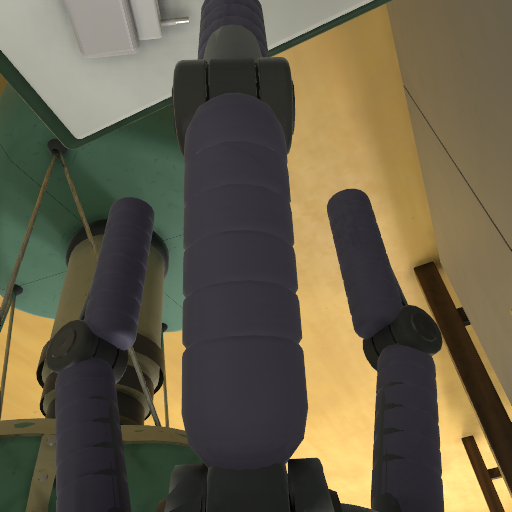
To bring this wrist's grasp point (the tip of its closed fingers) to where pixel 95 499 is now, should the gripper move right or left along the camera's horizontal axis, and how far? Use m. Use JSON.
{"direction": "left", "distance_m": 0.026}

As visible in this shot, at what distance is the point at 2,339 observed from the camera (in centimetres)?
131.9

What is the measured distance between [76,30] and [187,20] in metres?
0.073

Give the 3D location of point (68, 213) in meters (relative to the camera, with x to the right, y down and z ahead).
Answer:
(-0.305, -0.069, 0.767)

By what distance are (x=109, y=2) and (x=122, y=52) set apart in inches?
1.25

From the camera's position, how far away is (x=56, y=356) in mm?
114

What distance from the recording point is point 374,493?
0.306 feet

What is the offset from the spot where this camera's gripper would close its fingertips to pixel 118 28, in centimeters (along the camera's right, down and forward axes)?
(-8.6, -12.8, 17.9)

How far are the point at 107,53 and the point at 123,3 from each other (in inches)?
1.39

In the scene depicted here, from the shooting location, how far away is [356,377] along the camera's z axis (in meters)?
1.677

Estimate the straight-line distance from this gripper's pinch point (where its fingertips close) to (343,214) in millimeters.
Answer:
34

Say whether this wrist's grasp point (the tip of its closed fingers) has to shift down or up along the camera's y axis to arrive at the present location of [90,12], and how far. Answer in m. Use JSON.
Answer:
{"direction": "up", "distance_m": 0.134}

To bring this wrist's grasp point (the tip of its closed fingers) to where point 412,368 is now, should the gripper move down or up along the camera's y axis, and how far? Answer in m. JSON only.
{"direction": "down", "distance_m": 0.048}

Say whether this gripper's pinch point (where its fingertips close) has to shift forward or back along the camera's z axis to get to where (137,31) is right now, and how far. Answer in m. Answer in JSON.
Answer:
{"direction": "forward", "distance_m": 0.186}

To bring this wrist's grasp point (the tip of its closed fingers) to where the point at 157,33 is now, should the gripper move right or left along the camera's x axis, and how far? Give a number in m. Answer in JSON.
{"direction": "left", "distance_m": 0.062}

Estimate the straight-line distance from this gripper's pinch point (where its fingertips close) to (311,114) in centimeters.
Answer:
81.7

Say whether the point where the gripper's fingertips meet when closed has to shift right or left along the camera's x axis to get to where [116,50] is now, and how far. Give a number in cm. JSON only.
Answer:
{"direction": "left", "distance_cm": 9.0}

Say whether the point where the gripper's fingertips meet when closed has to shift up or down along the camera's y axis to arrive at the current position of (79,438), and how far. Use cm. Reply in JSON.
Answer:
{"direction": "down", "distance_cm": 6.0}

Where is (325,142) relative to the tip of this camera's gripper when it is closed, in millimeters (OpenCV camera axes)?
(145, -207, 820)

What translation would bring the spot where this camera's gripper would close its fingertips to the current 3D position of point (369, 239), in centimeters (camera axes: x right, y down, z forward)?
(3.7, 1.7, 0.3)
